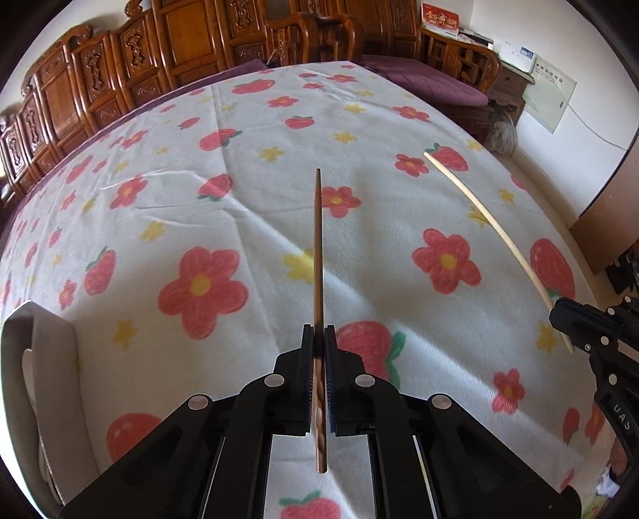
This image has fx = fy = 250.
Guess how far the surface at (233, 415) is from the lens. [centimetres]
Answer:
Depth: 6.1cm.
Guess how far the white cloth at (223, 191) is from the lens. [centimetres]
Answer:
Approximately 20.0cm.
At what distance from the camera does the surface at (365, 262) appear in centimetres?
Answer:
Roughly 16.5cm from the viewpoint.
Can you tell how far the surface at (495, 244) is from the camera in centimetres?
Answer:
Maybe 17.3cm.
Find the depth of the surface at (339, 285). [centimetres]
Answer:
Approximately 15.7cm.
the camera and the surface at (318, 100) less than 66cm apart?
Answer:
yes
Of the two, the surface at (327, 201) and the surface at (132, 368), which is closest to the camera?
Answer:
The surface at (132, 368) is the nearer one.
